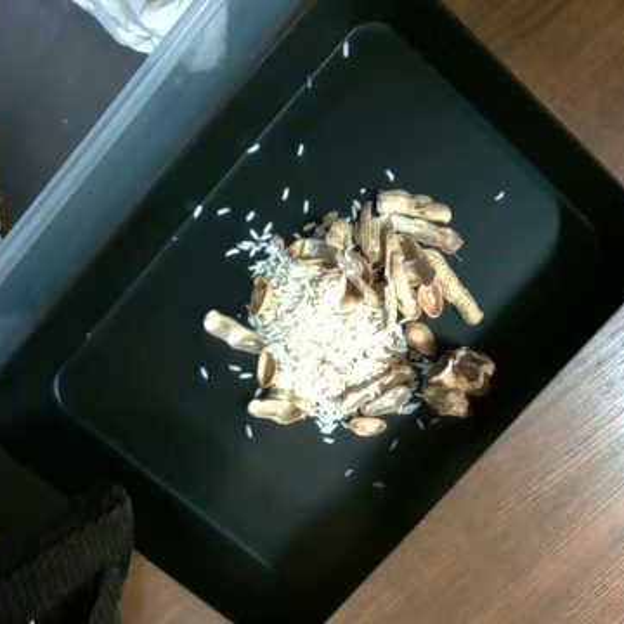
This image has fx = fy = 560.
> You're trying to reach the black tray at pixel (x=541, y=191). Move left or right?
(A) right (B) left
A
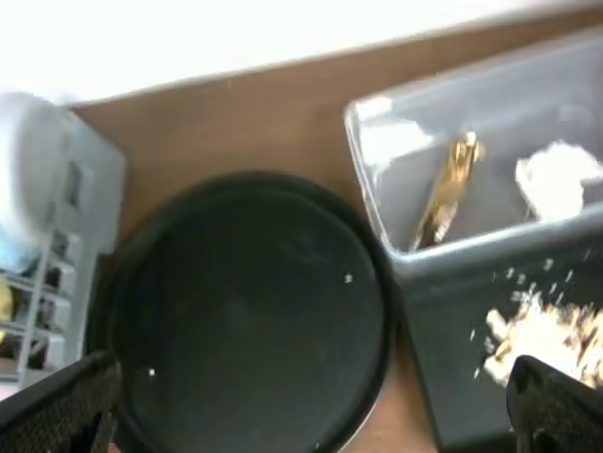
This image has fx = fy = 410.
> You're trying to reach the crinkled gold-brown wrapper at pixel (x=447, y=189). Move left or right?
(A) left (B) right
B
